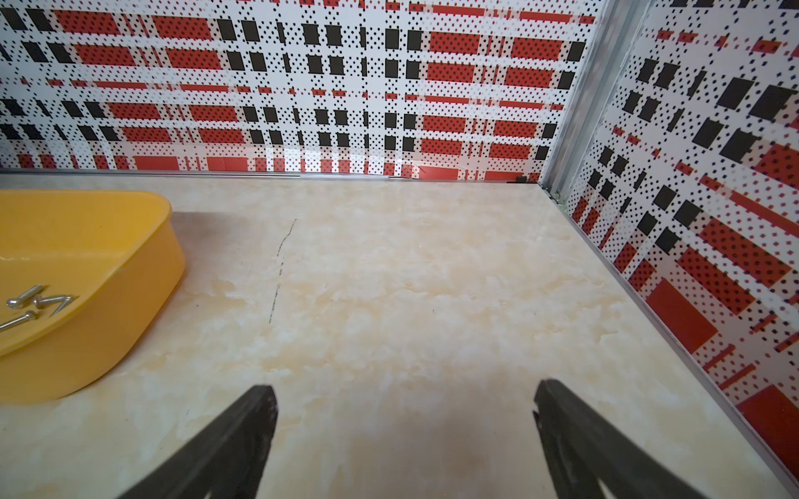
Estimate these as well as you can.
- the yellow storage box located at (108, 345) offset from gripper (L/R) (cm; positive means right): -20.0
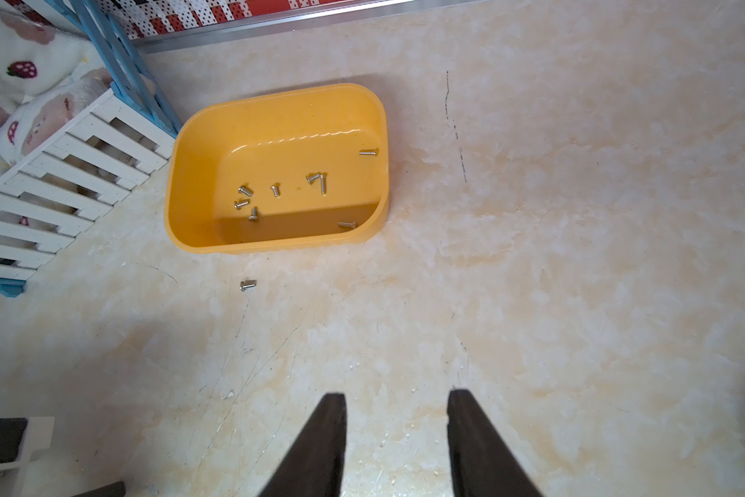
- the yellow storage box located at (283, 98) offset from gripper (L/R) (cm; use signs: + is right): -12.4
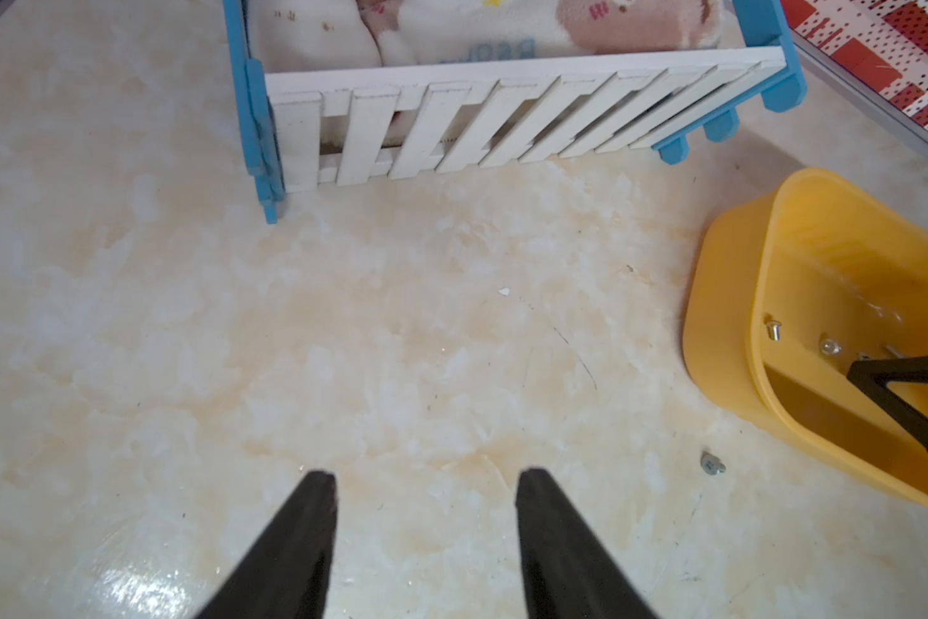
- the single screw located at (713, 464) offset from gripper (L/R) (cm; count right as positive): 20.2
